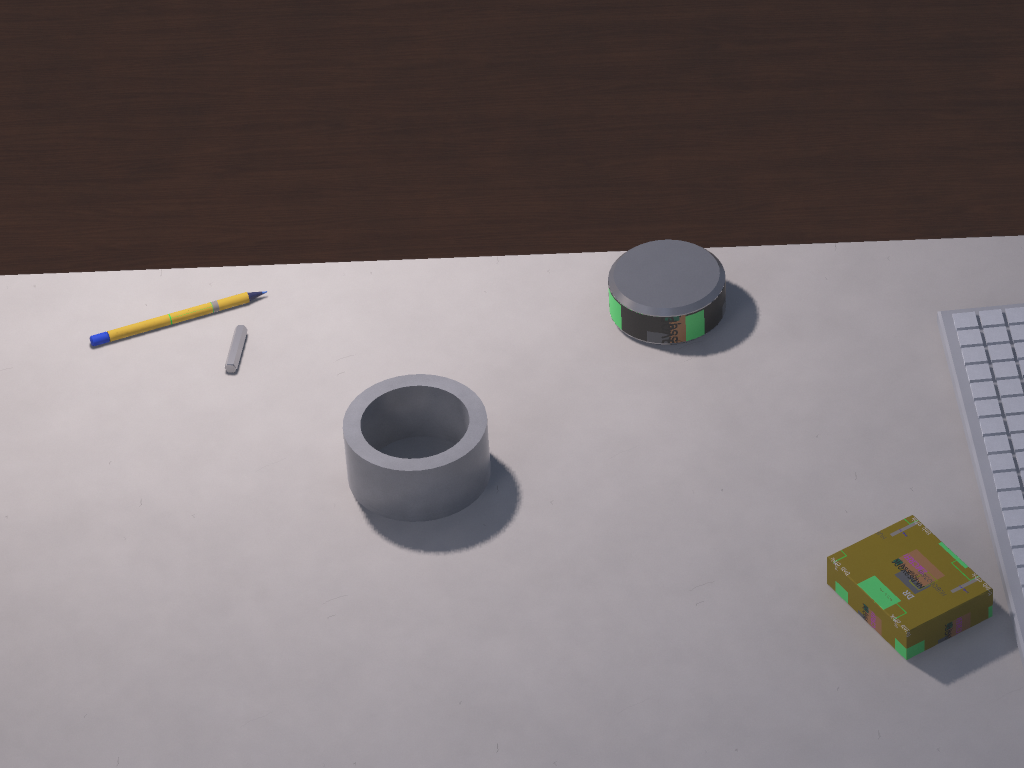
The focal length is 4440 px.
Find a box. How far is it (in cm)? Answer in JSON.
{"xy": [909, 587], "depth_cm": 296.9}
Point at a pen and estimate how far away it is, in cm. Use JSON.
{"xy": [174, 318], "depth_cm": 324.5}
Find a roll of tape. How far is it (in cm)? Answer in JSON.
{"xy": [420, 477], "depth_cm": 305.2}
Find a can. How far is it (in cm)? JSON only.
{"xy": [667, 292], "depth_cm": 319.6}
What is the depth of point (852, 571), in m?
2.983
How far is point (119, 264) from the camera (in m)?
4.489
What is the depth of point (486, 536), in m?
3.065
